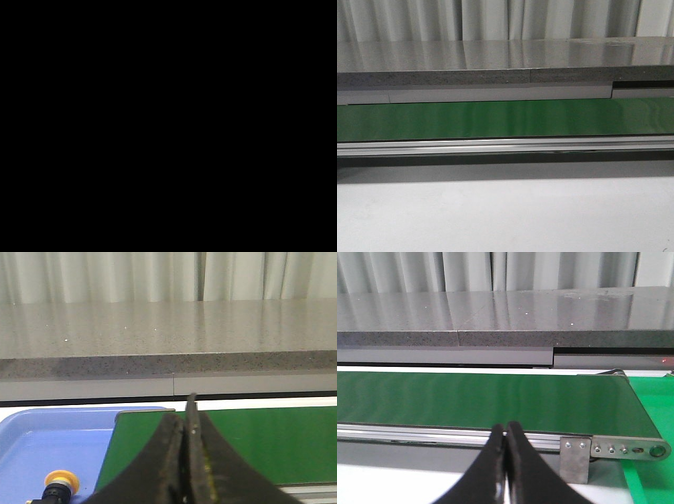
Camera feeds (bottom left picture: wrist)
Need to align with the button at column 56, row 489: what's my horizontal and vertical correction (centimetres)? Digits only. Use signs: + is right and down. (-13.1, 18.0)
Given the gripper's current pointing direction, how far ahead of the fingertips is the button at column 56, row 489 (centimetres)? Digits only. 18.7
